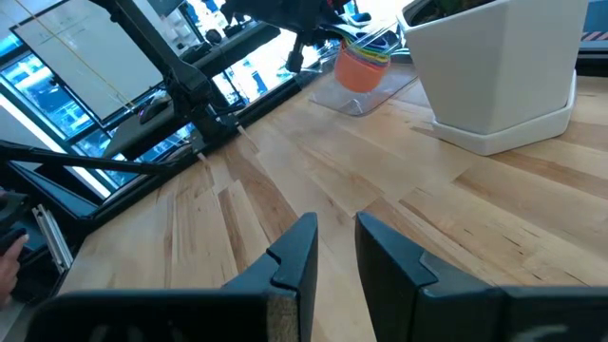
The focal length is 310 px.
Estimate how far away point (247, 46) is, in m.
1.089
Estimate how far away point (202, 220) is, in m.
0.470
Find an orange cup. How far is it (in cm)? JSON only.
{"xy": [357, 75], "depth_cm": 47.4}
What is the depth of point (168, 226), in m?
0.514
